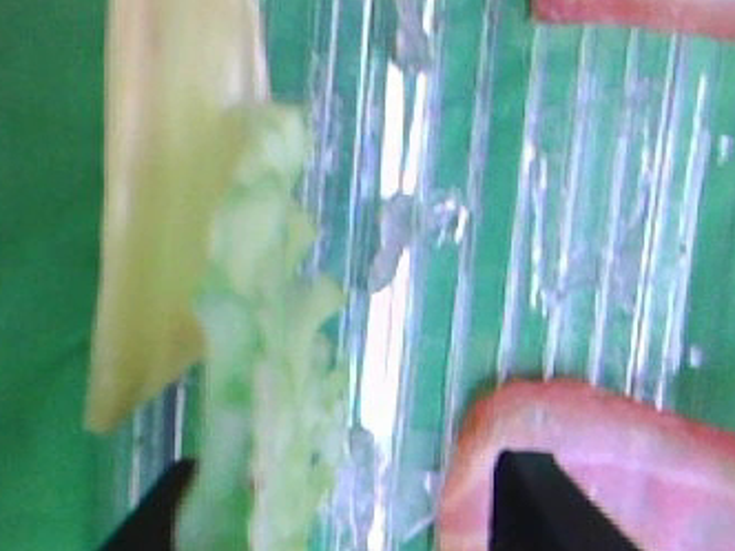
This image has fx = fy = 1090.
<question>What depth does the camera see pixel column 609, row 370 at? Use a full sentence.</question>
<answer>Pixel column 609, row 370 appears at a camera distance of 22.6 cm.</answer>
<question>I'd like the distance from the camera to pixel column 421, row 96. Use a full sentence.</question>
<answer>Along the camera's viewing axis, pixel column 421, row 96 is 19.3 cm out.</answer>
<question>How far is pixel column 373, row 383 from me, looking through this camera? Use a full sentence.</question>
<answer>The distance between the lens and pixel column 373, row 383 is 20.2 cm.</answer>
